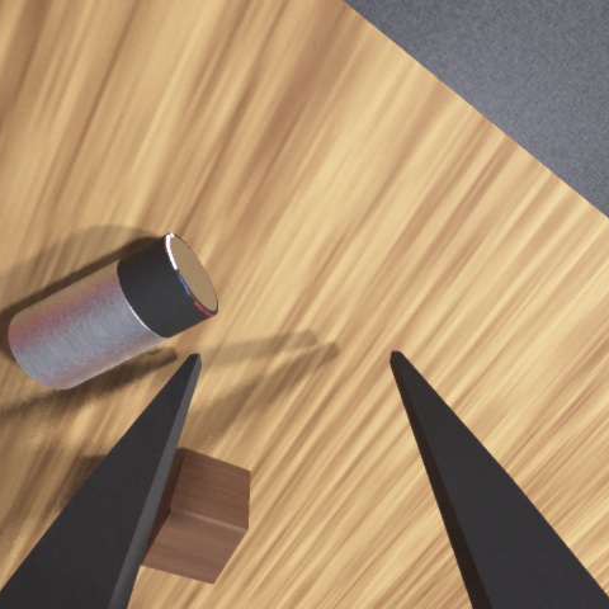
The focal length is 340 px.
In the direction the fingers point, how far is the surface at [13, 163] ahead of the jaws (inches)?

1

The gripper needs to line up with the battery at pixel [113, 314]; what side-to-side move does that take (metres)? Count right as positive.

-0.06

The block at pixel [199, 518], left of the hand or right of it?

left

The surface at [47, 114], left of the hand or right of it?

left

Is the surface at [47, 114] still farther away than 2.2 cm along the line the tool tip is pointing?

Yes.

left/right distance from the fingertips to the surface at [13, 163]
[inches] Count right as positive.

-4

